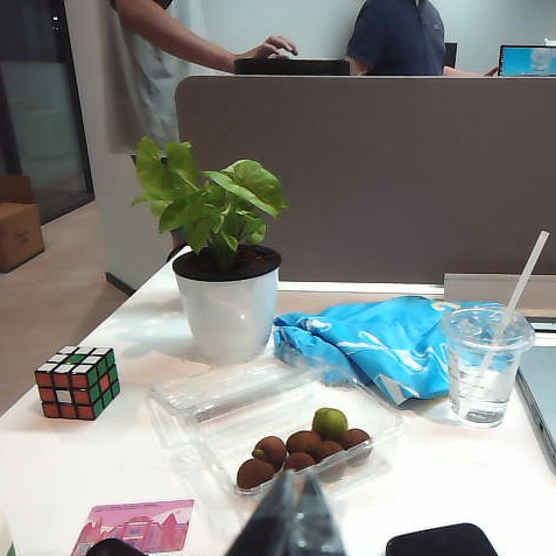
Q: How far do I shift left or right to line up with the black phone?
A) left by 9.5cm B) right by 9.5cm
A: B
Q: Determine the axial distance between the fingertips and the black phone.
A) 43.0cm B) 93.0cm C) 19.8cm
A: C
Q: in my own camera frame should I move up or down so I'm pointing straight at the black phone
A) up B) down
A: B
